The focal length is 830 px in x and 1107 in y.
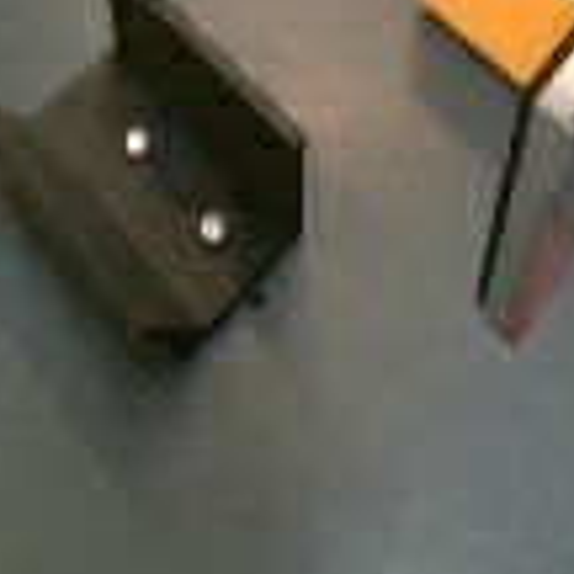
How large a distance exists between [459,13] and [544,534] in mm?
192

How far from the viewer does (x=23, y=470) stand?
315mm

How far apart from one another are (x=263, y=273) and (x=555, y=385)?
0.123m

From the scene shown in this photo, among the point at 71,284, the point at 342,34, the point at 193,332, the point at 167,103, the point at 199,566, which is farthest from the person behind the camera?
the point at 342,34

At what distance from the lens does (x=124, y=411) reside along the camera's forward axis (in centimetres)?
32.6

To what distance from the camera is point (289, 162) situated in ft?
1.074

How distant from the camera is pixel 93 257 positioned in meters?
0.311

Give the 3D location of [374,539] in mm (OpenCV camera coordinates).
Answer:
(32, 69, 304)

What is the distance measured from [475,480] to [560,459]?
0.034 meters

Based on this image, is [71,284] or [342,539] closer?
[342,539]

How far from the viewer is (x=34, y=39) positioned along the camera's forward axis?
40.7cm

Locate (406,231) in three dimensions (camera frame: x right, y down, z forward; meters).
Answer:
(0.052, -0.018, 0.361)

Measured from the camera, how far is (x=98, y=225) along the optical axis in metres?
0.337

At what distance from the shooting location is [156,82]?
1.248 feet

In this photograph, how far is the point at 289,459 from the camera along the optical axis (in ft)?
1.041

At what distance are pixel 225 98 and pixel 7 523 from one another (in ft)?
0.492

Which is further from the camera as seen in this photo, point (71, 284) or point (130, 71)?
point (130, 71)

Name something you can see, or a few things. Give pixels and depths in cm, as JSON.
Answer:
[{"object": "black fixture", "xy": [140, 172], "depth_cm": 36.6}]
